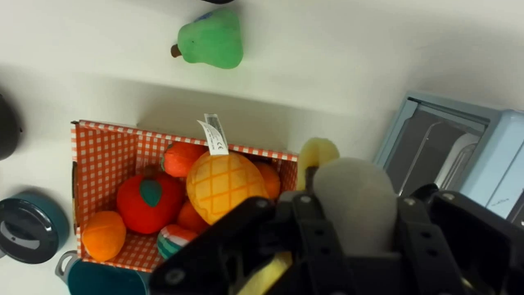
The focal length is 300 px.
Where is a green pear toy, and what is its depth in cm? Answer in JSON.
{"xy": [215, 39], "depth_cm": 33.6}
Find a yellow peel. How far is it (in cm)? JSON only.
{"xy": [321, 149], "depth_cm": 17.8}
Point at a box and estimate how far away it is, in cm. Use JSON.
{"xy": [107, 152], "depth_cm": 38.3}
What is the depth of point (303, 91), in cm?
40.1
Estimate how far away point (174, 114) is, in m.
0.424
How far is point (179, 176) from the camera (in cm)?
40.5
